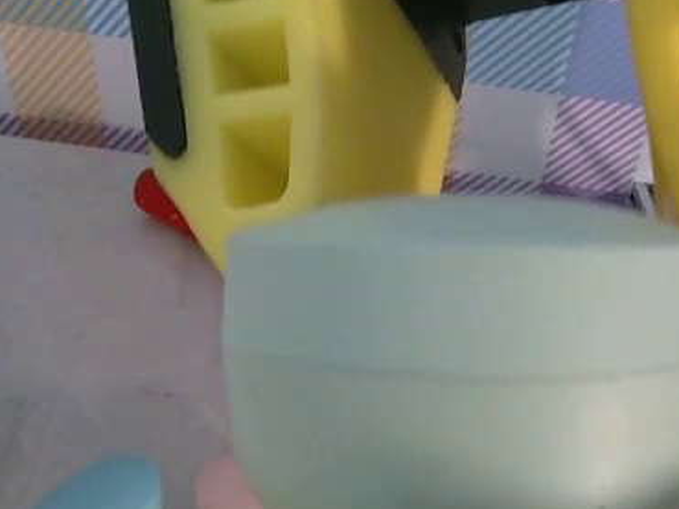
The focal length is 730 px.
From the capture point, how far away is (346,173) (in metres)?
0.090

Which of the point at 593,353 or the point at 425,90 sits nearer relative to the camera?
the point at 593,353

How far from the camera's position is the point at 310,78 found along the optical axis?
85 mm

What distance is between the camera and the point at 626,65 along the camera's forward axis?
0.643 m

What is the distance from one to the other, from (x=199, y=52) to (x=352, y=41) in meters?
0.019

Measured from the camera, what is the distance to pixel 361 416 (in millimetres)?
43

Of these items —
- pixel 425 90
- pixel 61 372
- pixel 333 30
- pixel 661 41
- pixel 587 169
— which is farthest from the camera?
pixel 587 169

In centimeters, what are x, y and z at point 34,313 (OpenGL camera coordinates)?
(-19.3, -3.9, -48.3)

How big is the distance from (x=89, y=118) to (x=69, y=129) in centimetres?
2.7

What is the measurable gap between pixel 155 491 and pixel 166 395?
0.302ft

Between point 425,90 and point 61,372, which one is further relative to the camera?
point 61,372

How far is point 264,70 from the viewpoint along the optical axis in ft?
0.315

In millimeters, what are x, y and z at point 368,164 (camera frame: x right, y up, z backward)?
(4, 12, -96)

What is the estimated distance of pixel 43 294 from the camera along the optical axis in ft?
1.638

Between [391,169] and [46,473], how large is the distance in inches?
13.11

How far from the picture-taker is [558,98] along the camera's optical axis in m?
0.667

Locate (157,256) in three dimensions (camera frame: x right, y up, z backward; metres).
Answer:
(-0.130, -0.003, -0.544)

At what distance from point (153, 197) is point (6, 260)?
10.8 cm

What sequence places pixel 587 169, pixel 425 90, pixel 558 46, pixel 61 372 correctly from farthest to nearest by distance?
pixel 587 169, pixel 558 46, pixel 61 372, pixel 425 90

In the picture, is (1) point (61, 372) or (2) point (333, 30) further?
(1) point (61, 372)

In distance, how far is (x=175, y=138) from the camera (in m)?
0.093

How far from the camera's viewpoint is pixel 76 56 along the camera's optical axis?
736mm
